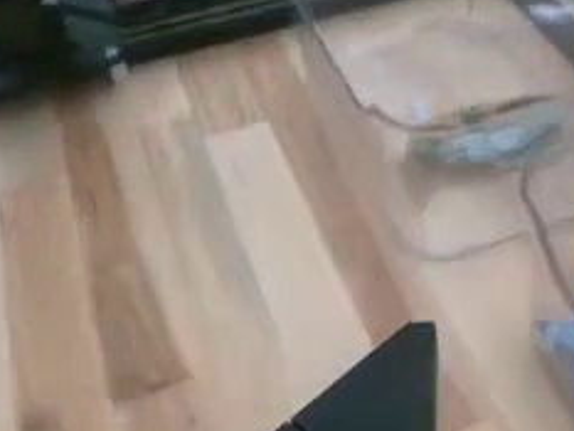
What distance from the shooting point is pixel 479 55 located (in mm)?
593

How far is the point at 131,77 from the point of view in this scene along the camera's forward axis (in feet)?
2.057

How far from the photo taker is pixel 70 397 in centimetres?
43.3

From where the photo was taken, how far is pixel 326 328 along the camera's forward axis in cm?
43.9

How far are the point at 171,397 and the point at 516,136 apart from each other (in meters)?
0.273

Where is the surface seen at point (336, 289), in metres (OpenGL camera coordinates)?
(0.029, -0.042, -0.457)

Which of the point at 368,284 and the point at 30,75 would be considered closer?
the point at 368,284

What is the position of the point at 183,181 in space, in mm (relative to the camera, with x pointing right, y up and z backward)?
(-62, 22, -537)

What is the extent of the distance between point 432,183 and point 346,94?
0.112 metres

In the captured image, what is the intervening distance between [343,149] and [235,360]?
173 mm

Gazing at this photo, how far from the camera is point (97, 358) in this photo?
0.448 m

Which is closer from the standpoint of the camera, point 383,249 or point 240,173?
point 383,249

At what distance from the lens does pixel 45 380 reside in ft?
1.453

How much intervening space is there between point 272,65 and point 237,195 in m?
0.140

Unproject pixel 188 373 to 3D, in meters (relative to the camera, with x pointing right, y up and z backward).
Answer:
(-0.048, -0.081, -0.432)

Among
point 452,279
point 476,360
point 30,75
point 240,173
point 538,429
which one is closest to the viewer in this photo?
point 538,429

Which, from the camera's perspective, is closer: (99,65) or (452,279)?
(452,279)

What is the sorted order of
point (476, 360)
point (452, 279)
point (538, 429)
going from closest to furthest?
point (538, 429), point (476, 360), point (452, 279)

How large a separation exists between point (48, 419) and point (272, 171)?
0.200m

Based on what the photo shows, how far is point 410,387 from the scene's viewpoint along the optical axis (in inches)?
3.29

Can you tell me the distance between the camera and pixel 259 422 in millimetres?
405

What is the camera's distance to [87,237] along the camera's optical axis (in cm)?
51.4

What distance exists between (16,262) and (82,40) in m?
0.186
